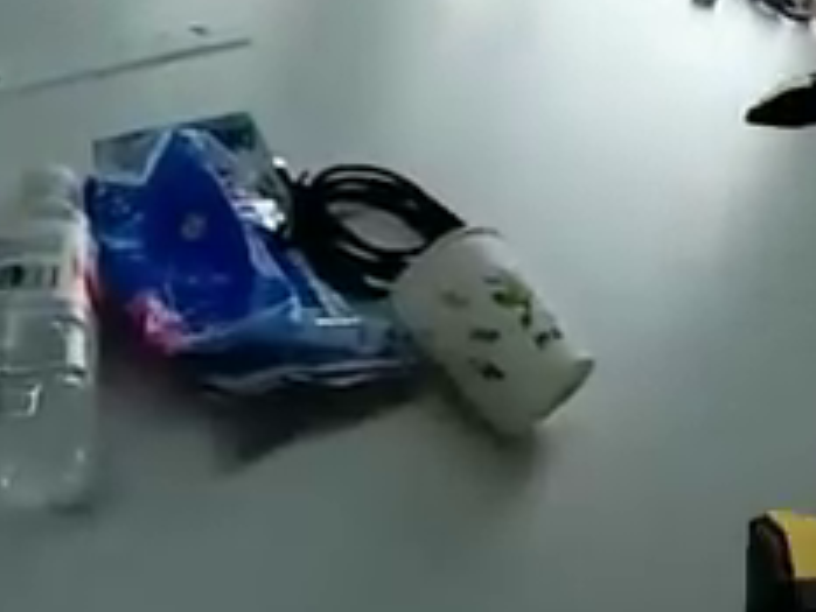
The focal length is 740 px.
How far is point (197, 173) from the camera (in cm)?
36.6
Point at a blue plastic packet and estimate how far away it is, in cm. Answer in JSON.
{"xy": [201, 274], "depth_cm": 33.6}
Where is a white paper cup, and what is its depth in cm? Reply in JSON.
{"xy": [467, 302], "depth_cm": 32.1}
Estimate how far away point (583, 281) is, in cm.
44.1
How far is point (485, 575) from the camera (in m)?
0.264
